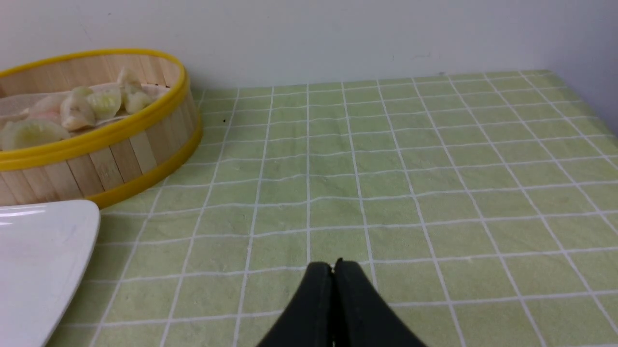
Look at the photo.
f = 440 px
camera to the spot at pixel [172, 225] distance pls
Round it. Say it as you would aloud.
Thirty-eight centimetres
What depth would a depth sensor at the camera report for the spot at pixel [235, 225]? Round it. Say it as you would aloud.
Thirty-seven centimetres
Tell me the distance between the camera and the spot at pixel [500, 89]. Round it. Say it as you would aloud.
Fifty-six centimetres
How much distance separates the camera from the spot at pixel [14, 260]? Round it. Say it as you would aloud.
Thirty-five centimetres
